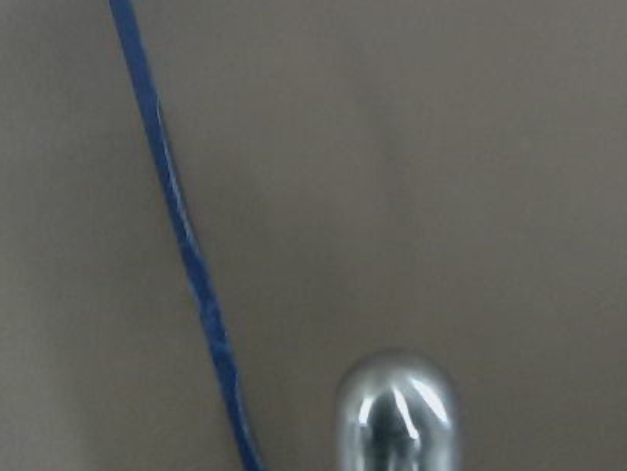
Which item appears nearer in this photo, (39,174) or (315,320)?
(315,320)

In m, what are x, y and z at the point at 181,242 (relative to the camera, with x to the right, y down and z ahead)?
(-0.055, 0.003, 0.303)

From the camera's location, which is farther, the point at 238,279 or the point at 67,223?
the point at 67,223

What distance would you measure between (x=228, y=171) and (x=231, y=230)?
24 mm

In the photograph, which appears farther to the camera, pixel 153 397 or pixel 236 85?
pixel 153 397

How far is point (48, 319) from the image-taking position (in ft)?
1.060

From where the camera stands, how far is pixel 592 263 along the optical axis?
10.20 inches

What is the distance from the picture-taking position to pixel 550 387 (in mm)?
266

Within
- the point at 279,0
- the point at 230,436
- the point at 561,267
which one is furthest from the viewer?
the point at 230,436

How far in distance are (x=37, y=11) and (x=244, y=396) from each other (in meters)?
0.188

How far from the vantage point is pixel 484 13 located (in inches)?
10.37

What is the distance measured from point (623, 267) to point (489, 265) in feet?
0.157

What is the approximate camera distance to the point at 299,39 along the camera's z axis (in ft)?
0.924

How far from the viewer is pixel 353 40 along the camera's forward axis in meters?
0.276

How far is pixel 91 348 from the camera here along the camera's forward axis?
1.046 feet

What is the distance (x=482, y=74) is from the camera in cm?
26.4

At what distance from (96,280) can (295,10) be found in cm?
14.3

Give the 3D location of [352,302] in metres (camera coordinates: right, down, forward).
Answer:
(0.015, 0.026, 0.284)

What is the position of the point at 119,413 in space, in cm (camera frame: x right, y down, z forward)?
(-8.3, 7.6, 31.8)

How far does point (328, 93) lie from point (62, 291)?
0.146 m

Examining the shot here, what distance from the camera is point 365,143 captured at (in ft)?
0.910

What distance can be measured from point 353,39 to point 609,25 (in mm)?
95

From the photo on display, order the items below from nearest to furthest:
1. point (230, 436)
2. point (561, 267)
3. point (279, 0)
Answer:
1. point (561, 267)
2. point (279, 0)
3. point (230, 436)
